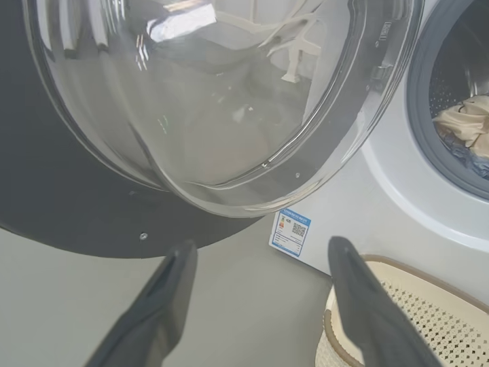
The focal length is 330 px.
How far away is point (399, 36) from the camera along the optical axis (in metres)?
0.282

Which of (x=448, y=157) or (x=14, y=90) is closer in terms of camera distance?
(x=14, y=90)

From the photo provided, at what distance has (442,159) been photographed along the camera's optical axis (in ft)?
1.507

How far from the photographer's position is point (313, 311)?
1.950 ft

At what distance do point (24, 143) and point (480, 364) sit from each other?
0.662 meters

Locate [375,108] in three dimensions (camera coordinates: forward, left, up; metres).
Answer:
(0.317, -0.129, 0.073)

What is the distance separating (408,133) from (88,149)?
0.414 m

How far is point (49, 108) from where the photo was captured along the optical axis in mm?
206

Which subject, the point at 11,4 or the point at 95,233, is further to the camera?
the point at 95,233

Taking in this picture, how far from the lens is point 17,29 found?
179mm

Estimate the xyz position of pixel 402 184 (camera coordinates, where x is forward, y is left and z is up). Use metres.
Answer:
(0.499, -0.247, -0.002)

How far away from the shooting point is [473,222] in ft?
1.537

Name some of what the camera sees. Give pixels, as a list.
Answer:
- open door (108, 88)

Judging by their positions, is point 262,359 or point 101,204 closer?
point 101,204

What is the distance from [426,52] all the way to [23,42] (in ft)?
1.374

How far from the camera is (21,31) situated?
0.180 m

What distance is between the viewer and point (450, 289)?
507 millimetres

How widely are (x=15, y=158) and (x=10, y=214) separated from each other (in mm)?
42
